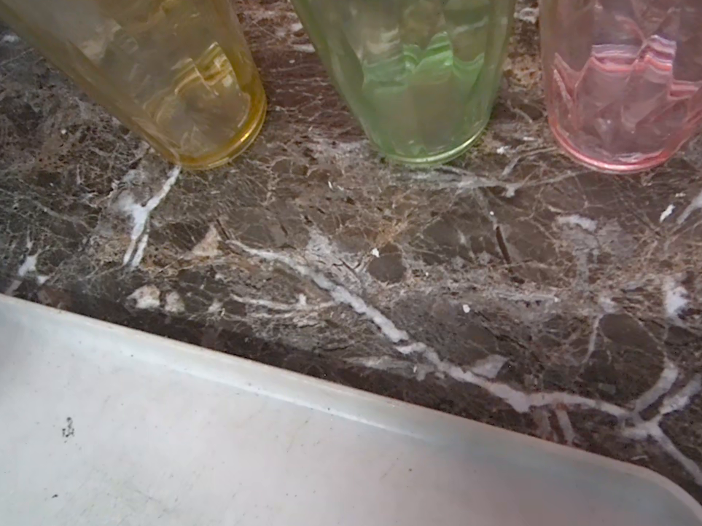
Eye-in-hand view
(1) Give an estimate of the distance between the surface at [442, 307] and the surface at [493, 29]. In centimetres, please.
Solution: 9.4 cm
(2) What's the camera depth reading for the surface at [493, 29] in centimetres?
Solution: 17.0 cm
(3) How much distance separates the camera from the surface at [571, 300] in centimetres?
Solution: 18.5 cm
